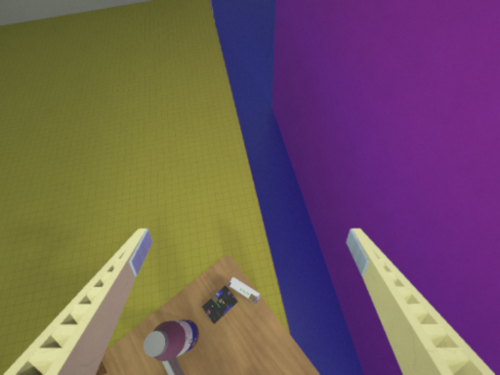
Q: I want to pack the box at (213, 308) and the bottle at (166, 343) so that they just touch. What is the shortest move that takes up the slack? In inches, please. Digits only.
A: 1.1
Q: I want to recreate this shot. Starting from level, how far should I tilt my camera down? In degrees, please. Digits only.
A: 62
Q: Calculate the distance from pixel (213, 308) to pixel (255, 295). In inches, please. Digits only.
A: 4.4
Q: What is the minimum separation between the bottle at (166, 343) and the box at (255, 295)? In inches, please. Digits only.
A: 3.7
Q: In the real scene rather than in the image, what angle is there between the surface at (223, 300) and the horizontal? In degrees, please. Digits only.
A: 0
